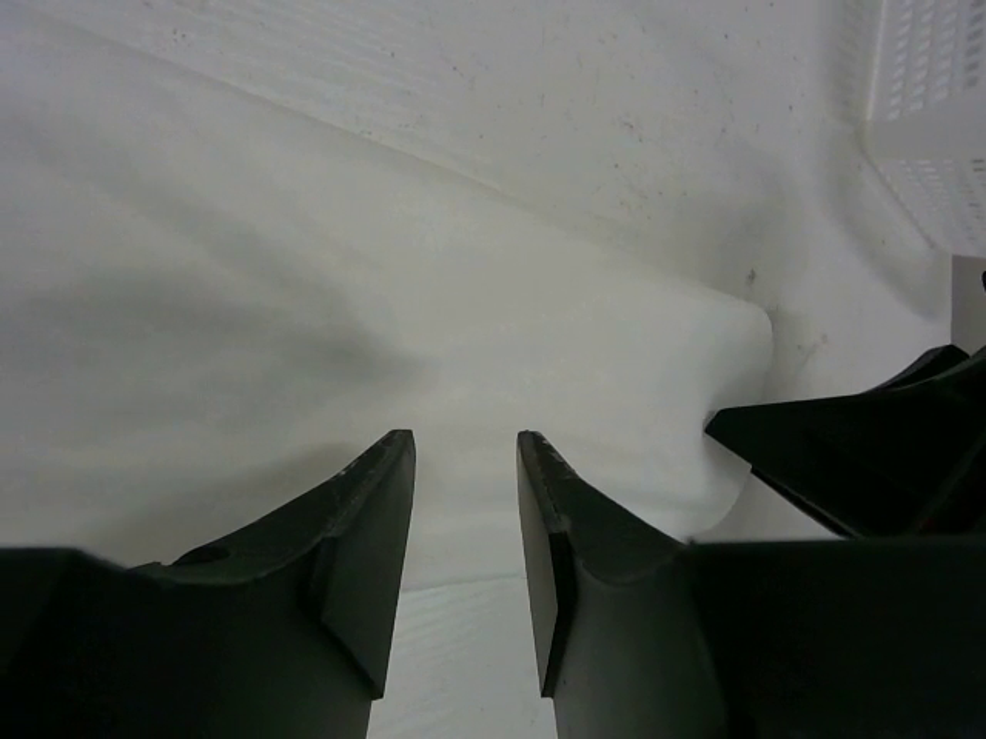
The white lattice basket @ [926, 107] lies ahead of the gripper tips, along the gripper axis, by 27.5 cm.
The white lattice basket @ [926, 107] lies to the gripper's right.
